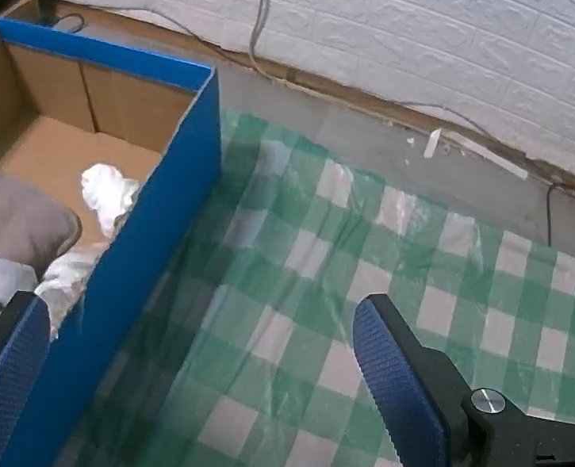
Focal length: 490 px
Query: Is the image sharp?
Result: No, it's a little soft, with fine detail smeared.
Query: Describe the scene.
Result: A blue-sided box with a brown interior holds grey and white cloth-like items at the left. Beside it is a green and white checked covering, with dark gripper parts at the bottom of the view. Behind are a grey strip of surface, some cables and a white brick-patterned wall.
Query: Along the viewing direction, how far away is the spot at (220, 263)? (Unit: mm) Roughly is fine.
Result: About 355 mm
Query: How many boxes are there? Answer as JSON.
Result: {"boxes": 1}
